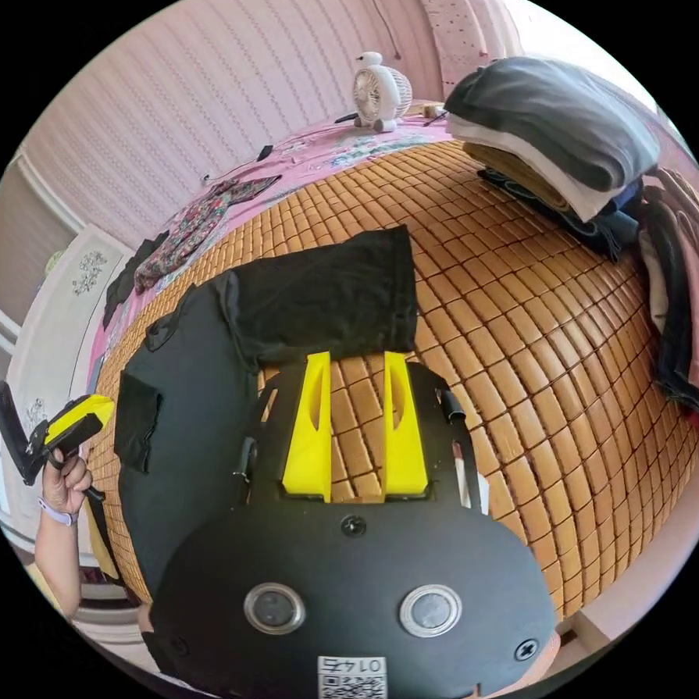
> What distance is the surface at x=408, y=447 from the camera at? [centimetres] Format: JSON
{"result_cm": 6.6}
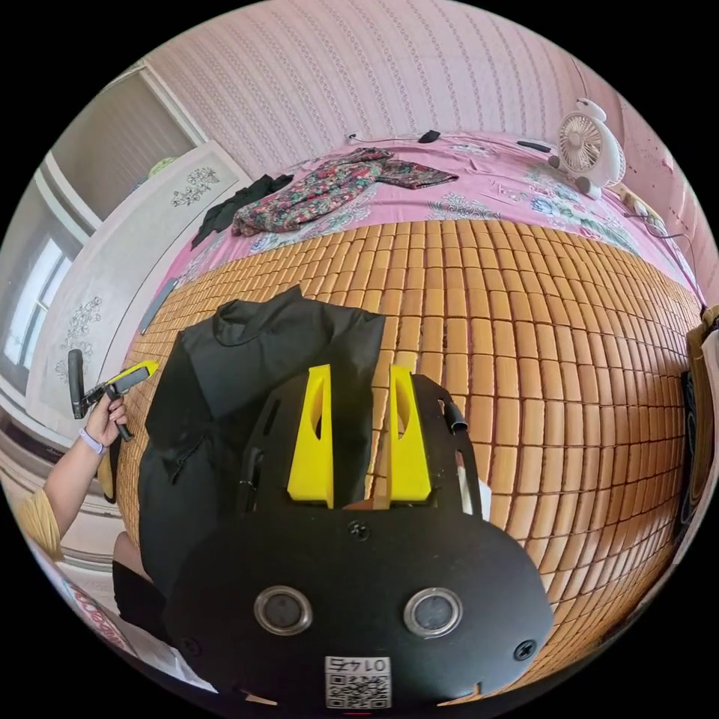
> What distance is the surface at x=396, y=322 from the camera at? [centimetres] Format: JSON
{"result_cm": 21.7}
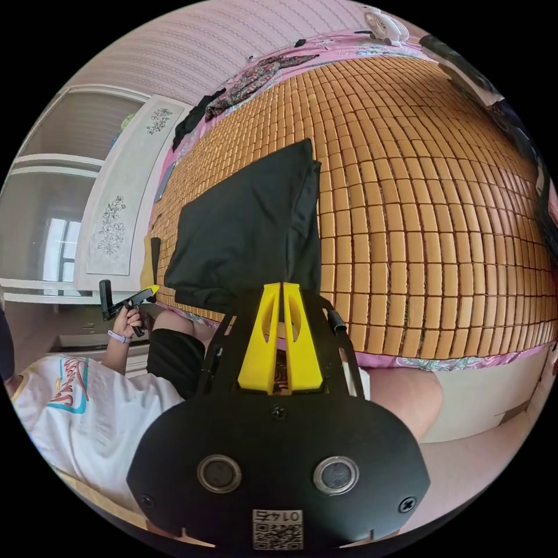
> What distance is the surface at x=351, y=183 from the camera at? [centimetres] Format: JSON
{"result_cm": 20.2}
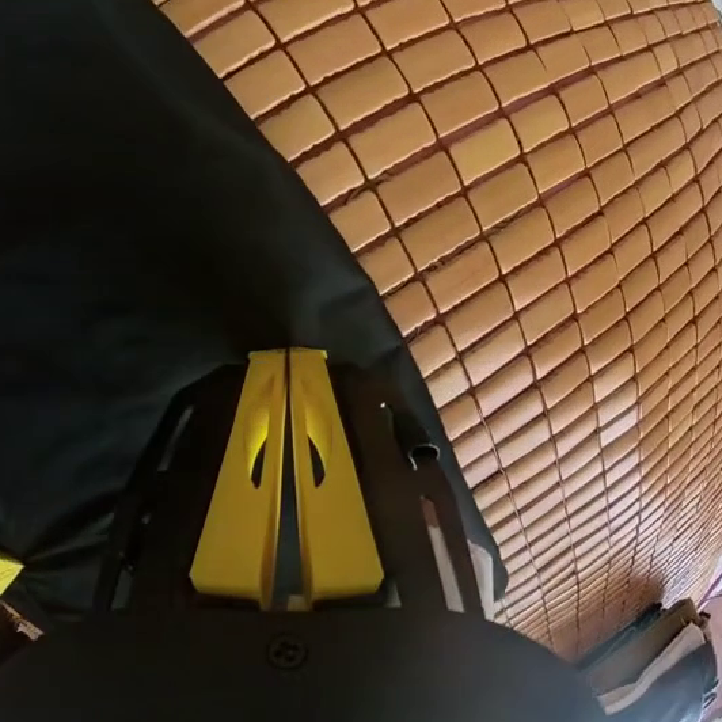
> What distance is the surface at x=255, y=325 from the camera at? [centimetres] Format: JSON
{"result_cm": 15.0}
